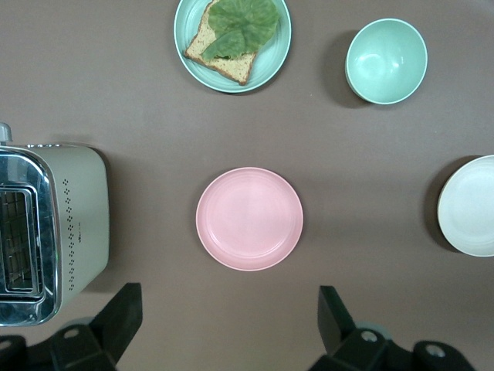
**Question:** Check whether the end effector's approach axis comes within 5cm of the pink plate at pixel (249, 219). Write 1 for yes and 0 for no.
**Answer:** 1

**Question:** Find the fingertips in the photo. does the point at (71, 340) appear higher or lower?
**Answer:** Lower

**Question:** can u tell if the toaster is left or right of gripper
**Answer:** Left

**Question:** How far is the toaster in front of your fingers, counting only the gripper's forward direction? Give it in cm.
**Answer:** 23.4cm

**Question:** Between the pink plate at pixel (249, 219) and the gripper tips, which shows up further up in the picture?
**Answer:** The pink plate at pixel (249, 219)

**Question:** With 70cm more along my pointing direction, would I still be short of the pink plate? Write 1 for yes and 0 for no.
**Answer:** 0

